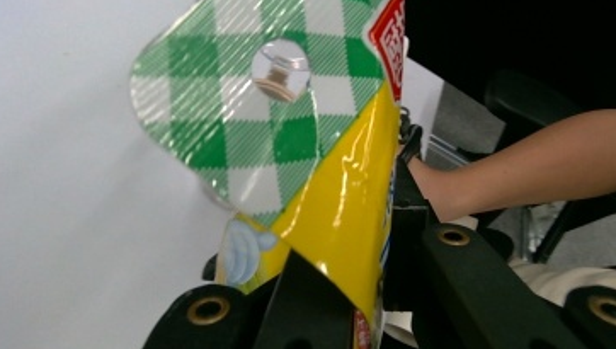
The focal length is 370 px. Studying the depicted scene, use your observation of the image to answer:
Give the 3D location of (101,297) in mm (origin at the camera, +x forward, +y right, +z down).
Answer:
(270, -148, 88)

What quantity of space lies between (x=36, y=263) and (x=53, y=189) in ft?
0.192

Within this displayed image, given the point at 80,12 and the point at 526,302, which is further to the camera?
the point at 80,12

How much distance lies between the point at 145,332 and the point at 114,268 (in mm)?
54

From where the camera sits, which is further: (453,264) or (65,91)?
(65,91)

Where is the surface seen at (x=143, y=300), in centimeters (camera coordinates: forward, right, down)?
(27.8, -12.1, 9.3)

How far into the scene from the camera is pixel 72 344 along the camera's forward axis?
252 millimetres

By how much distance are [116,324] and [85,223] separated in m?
0.081

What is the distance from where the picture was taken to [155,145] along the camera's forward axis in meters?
0.345

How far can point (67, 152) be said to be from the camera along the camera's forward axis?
0.315 m

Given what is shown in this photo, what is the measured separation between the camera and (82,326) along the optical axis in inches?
10.18

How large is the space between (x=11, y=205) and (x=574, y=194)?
467 mm

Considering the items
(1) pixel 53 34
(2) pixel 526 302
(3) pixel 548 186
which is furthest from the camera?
(1) pixel 53 34

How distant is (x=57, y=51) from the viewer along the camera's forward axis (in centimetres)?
36.0

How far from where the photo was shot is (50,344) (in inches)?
9.77

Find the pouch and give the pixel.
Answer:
(342, 191)

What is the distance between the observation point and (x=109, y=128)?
1.108 feet

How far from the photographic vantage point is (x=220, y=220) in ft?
1.074
